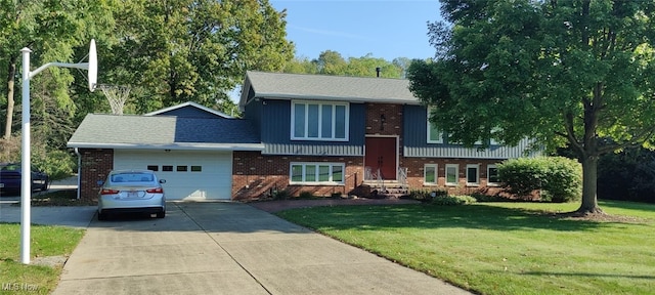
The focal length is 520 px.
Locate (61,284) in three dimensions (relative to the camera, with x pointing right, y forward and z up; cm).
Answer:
(-355, 697, -183)

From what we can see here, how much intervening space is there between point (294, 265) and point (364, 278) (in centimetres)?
132

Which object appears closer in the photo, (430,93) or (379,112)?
(430,93)

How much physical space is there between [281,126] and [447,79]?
8.51 meters

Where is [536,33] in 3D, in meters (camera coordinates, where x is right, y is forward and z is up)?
(6.02, 15.00, 3.28)

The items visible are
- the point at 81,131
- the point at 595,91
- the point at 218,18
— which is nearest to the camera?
the point at 595,91

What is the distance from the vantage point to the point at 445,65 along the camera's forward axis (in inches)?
648

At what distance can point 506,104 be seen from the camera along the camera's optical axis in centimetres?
1429

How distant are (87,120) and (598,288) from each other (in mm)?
20981

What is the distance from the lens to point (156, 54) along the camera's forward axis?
3475 centimetres

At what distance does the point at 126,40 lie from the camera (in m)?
34.8

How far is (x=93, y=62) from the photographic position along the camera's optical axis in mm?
7980

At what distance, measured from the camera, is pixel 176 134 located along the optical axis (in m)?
21.9

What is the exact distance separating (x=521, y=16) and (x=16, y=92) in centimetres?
3460

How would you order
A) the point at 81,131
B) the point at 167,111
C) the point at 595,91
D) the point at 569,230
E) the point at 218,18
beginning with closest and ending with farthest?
the point at 569,230
the point at 595,91
the point at 81,131
the point at 167,111
the point at 218,18

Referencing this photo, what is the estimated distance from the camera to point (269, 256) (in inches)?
355

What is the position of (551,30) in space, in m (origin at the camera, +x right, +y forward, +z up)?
(6.29, 14.66, 3.29)

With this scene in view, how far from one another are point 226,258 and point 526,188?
712 inches

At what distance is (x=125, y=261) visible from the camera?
8539 millimetres

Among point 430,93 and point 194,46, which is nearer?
point 430,93

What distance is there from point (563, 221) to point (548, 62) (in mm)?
4476

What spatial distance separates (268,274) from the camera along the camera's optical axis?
7.64 meters
